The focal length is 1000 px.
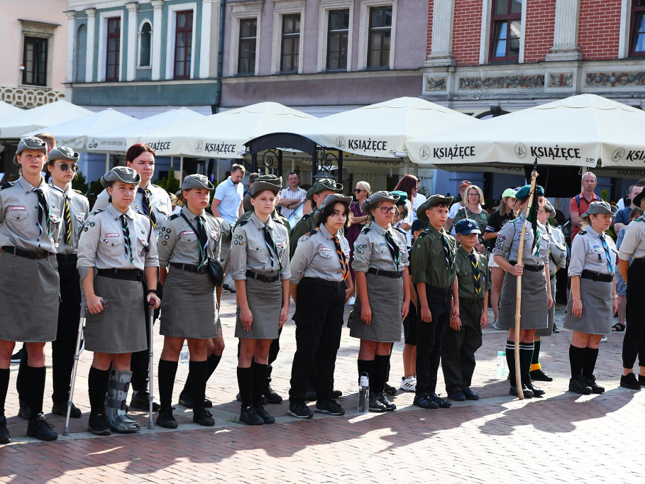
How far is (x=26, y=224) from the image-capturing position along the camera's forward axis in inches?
264

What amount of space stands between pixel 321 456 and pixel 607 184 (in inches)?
627

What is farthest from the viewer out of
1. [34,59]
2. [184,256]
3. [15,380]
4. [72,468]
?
[34,59]

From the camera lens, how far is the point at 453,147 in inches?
583

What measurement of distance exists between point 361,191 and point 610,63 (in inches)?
416

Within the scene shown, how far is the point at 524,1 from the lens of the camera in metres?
22.4

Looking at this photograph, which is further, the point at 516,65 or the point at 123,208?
the point at 516,65

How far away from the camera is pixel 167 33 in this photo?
30137 mm

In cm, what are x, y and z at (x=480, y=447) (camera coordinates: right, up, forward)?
(115, -149, 725)

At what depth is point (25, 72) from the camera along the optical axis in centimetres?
4034

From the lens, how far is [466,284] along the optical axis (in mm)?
8919

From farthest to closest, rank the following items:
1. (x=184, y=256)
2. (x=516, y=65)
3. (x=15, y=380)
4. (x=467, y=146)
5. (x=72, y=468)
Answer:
1. (x=516, y=65)
2. (x=467, y=146)
3. (x=15, y=380)
4. (x=184, y=256)
5. (x=72, y=468)

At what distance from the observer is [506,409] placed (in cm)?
860

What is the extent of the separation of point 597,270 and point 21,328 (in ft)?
17.5

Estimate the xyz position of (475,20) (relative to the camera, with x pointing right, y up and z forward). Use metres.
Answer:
(3.55, 5.14, 23.12)

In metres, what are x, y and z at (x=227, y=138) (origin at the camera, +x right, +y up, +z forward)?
(-1.80, 1.97, 18.88)

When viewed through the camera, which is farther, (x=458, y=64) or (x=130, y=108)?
(x=130, y=108)

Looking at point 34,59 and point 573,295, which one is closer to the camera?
point 573,295

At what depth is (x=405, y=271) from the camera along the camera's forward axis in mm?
8233

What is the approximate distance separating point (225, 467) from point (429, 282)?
2.82m

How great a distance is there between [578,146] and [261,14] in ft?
52.3

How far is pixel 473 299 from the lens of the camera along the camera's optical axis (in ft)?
29.4

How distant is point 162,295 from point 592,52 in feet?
52.7
